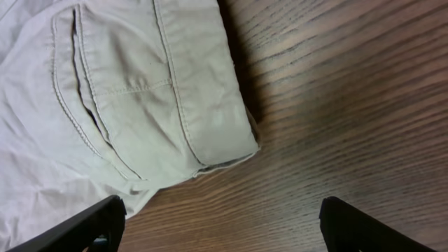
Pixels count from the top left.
Find how much the beige fabric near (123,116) is above or below the end effector axis, per the wrist camera.
up: 0.3 centimeters
